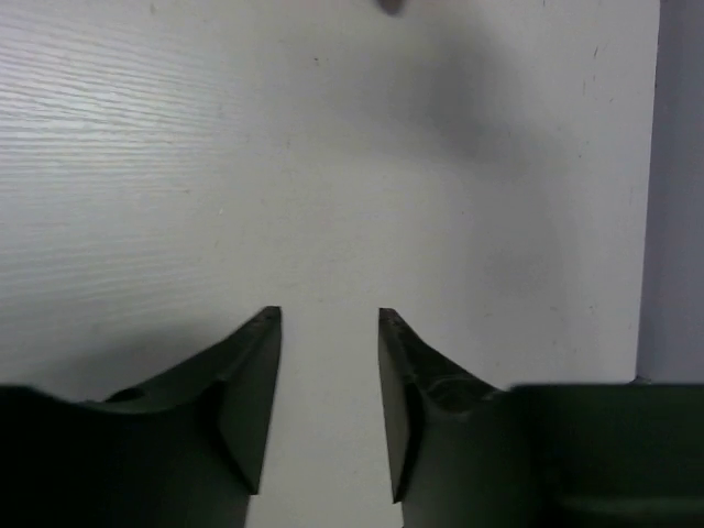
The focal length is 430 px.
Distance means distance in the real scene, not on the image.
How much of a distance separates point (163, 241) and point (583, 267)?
1.450 feet

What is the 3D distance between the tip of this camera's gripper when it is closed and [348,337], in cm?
14.0

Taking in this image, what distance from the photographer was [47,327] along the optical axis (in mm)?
186

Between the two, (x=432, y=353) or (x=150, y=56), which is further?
(x=150, y=56)

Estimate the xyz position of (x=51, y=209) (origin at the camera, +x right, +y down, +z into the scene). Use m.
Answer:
(-0.125, -0.025, 0.183)

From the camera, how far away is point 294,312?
10.24 inches

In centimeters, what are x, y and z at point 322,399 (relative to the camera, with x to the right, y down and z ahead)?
(-1.3, 8.5, 27.9)

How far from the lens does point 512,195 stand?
38.0 cm

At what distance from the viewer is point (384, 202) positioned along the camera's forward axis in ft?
0.963

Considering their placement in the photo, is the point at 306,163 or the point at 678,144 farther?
the point at 678,144

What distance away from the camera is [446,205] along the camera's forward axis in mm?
330

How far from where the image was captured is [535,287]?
418mm

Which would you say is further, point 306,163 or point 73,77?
point 306,163

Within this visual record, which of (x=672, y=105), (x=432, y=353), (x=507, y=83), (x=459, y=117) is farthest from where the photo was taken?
(x=672, y=105)

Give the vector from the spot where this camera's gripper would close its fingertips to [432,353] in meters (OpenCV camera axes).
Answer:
(0.026, 0.003, -0.051)

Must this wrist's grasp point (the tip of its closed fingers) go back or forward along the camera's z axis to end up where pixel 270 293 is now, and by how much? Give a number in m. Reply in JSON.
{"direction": "forward", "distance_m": 0.099}

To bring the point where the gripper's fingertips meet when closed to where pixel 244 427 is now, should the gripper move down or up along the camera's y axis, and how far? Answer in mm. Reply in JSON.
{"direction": "down", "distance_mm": 18}

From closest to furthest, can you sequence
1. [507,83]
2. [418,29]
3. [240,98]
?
[240,98], [418,29], [507,83]

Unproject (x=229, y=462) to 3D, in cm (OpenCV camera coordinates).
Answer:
(-2.2, 3.8, 8.3)

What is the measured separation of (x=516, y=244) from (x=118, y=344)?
0.330m

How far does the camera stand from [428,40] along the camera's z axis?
30.3cm

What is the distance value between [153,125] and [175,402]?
0.570 ft

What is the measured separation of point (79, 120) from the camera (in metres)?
0.186

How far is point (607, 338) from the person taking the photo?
53.6 centimetres

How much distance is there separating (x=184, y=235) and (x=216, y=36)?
102mm

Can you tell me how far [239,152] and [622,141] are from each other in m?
0.478
